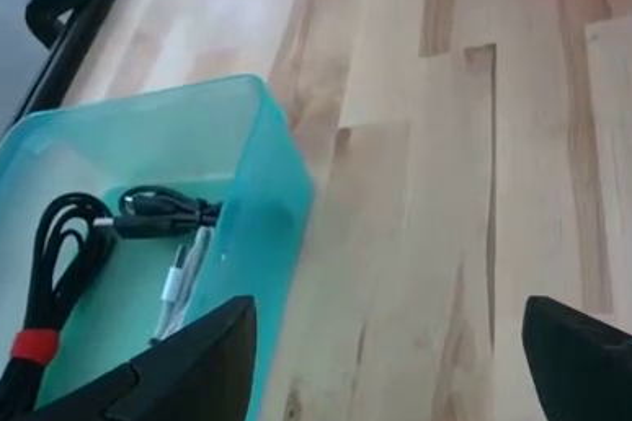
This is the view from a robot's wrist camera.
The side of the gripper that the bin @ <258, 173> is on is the left.
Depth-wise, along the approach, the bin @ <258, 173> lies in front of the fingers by 0.145 m.
